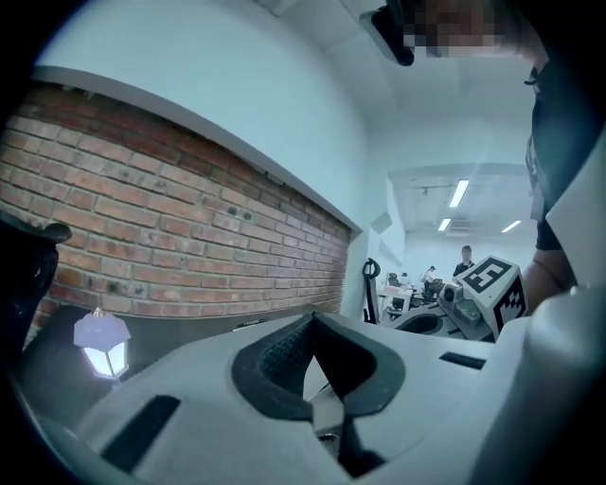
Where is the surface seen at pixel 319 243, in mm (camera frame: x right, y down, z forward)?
(91, 8, 1024)

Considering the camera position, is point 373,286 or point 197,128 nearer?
point 197,128

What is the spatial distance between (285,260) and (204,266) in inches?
16.20

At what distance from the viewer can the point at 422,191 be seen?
274.1 centimetres

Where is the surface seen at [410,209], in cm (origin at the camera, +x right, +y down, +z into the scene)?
(308.0, -98.4, 367.3)

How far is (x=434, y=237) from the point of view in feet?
13.396

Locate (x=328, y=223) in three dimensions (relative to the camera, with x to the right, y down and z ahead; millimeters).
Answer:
(166, -155, 1107)

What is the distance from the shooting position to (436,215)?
11.777 feet

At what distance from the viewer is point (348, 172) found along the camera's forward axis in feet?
3.569

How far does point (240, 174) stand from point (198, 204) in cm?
22.3

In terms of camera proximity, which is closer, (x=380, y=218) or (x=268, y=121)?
(x=268, y=121)

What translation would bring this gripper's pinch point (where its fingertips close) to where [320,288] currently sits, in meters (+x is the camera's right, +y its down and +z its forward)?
(0.095, 0.292, 0.939)

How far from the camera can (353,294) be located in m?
1.293

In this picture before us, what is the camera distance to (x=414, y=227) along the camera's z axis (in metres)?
4.531

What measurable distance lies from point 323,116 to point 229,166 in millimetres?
769

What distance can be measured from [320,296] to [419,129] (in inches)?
84.02

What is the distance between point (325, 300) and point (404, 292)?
166.5 cm

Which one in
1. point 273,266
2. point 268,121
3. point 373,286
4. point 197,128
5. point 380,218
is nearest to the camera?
point 197,128

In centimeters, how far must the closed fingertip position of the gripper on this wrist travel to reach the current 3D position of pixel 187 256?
53.9

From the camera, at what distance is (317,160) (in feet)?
2.521

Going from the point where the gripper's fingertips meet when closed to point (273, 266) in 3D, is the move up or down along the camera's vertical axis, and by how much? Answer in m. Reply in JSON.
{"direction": "down", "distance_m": 0.070}

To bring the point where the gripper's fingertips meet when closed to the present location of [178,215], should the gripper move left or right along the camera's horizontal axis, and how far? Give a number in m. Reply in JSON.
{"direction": "left", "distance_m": 0.457}

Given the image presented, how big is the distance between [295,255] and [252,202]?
391 mm

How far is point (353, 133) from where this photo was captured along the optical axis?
47.54 inches

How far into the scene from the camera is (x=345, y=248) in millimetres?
1341

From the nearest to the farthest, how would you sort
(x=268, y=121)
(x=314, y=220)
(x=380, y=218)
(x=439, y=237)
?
(x=268, y=121)
(x=314, y=220)
(x=380, y=218)
(x=439, y=237)
